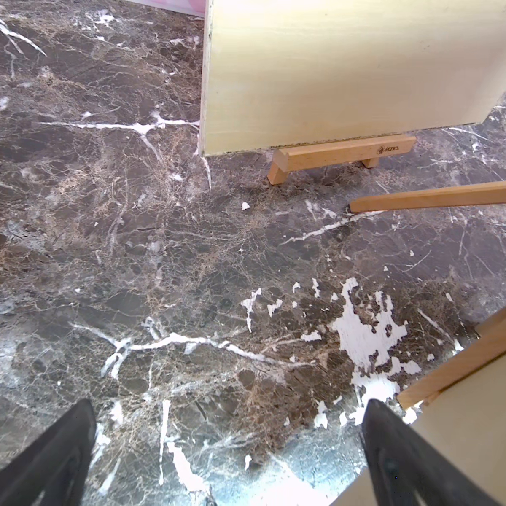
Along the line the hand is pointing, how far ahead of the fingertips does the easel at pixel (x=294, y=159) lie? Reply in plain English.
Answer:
The remaining forward travel before the fingers are even with the easel at pixel (x=294, y=159) is 24.2 centimeters.
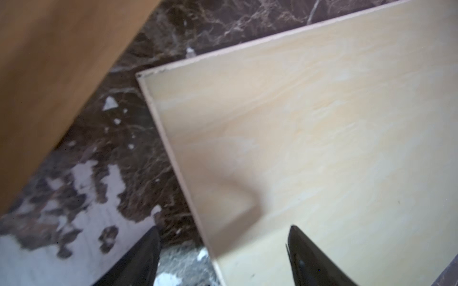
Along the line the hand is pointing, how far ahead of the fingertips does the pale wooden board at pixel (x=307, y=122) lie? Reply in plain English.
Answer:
The remaining forward travel before the fingers are even with the pale wooden board at pixel (x=307, y=122) is 5.1 centimeters.
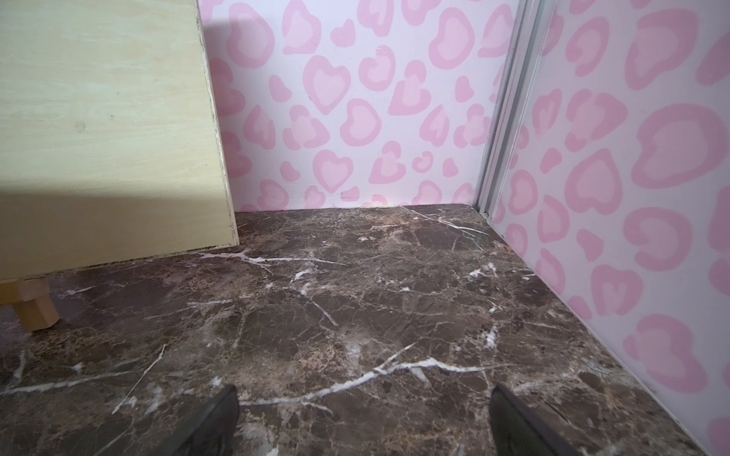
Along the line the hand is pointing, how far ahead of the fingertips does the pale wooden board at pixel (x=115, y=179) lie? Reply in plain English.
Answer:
The remaining forward travel before the fingers are even with the pale wooden board at pixel (x=115, y=179) is 22.0 centimeters.
